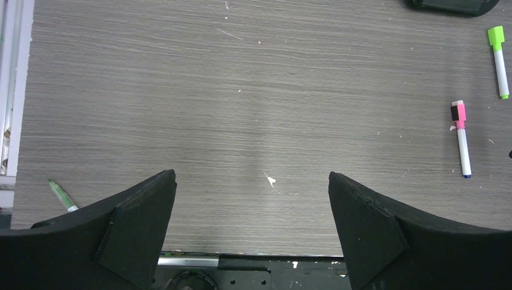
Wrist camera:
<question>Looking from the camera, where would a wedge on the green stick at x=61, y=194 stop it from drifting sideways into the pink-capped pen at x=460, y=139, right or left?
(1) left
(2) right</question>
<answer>(2) right</answer>
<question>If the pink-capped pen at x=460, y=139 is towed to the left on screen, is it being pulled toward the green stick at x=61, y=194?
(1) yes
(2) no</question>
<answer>(1) yes</answer>
